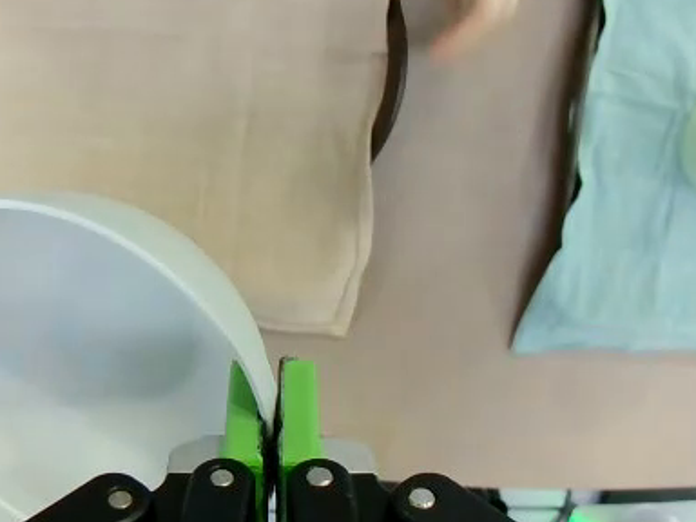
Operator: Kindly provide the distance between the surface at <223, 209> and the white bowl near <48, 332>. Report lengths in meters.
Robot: My estimate is 0.264 m.
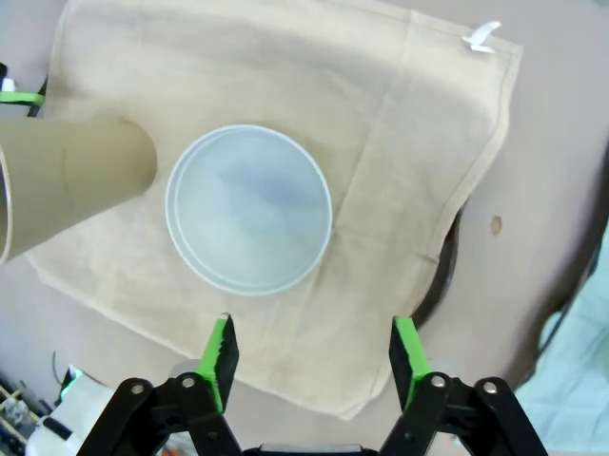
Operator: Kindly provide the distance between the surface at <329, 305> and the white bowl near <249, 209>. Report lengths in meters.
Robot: My estimate is 0.102 m.
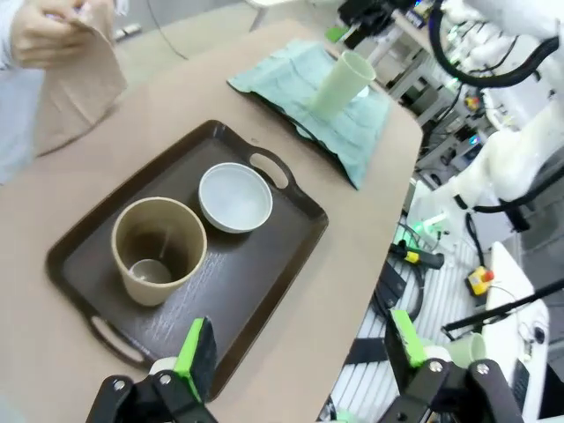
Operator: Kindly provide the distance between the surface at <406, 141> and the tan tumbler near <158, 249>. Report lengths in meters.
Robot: My estimate is 0.779 m.
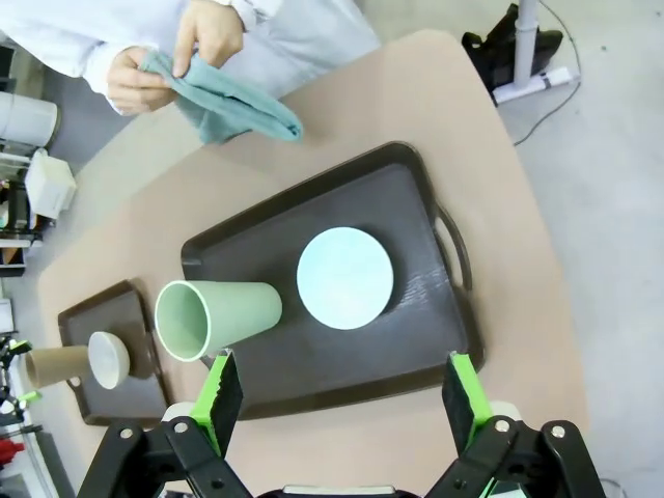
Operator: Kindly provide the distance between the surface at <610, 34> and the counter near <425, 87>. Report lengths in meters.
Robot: My estimate is 1.280 m.
